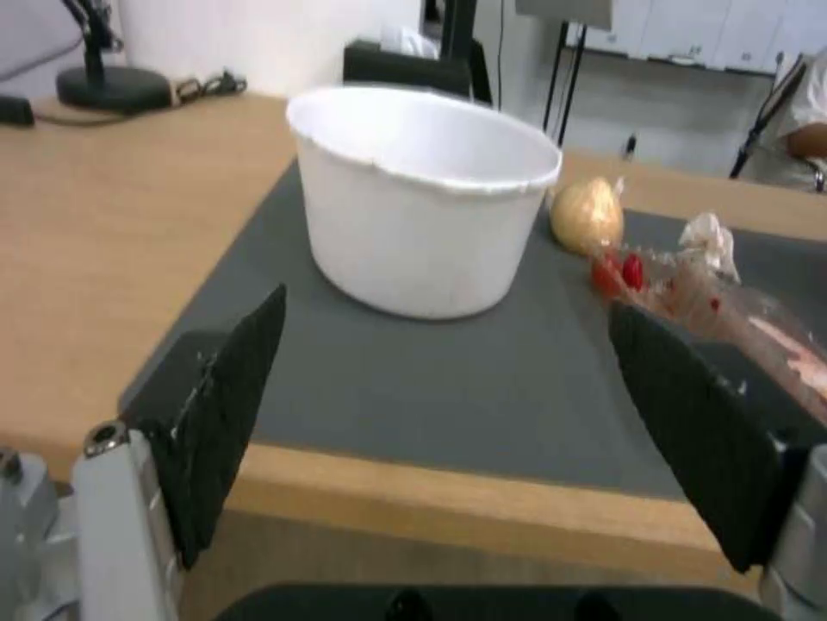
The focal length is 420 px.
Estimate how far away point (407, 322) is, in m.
0.322
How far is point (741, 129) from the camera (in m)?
2.853
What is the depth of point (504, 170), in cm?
40.8
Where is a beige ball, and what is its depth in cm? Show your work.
Position in the image: (584, 212)
Opposite edges: (551, 228), (621, 205)
Apparent size = sqrt((621 - 551)^2 + (228 - 205)^2) = 74 px
Physical size ≈ 7.3 cm
Depth = focal length * physical size / apparent size = 420 * 7.3 / 74 = 41.4 cm
